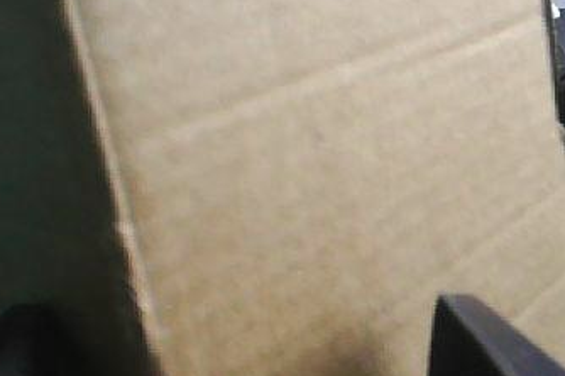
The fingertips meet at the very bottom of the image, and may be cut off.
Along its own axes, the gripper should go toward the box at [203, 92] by 6 millimeters to the left and 40 millimeters up.
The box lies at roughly 106 millimeters from the camera.
